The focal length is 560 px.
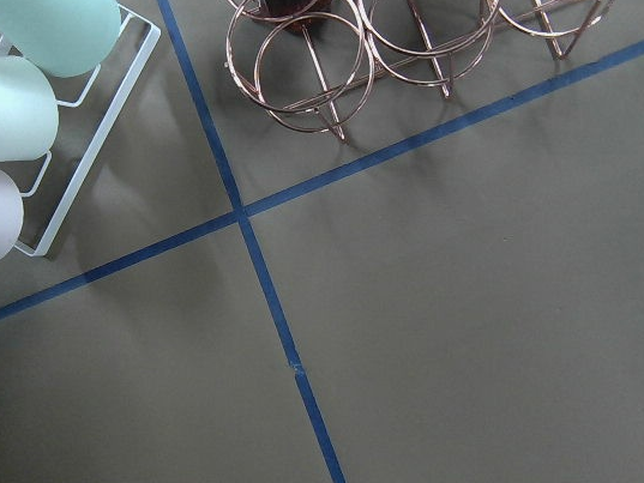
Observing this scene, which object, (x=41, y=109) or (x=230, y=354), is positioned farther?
(x=230, y=354)

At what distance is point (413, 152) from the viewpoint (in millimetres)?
437

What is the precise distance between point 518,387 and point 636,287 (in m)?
0.113

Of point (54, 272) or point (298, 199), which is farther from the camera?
point (54, 272)

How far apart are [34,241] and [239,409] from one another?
0.234 metres

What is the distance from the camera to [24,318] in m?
0.501

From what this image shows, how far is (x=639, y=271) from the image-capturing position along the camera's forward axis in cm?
40.3

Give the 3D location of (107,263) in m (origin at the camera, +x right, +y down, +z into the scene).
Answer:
(-0.185, 0.019, 0.486)

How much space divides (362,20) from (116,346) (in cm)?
33.4

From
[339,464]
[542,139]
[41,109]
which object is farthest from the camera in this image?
[339,464]

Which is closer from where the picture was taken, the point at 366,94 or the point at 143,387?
the point at 366,94

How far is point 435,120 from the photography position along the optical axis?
0.433 metres

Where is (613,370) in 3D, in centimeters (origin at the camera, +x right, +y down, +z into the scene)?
(21.3, 9.5, 40.6)

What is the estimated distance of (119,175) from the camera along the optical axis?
48.5cm

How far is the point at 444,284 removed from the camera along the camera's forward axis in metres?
0.430

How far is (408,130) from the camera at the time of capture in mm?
438

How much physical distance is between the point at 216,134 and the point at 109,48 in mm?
108

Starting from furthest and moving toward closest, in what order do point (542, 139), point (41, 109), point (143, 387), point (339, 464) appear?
1. point (143, 387)
2. point (339, 464)
3. point (542, 139)
4. point (41, 109)

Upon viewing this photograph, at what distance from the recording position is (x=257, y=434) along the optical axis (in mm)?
458

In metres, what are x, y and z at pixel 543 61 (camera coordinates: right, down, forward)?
(0.169, -0.137, 0.418)

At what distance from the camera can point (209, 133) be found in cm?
47.0

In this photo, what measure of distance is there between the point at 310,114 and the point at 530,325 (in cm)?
23.8

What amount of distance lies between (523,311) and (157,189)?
0.313 meters
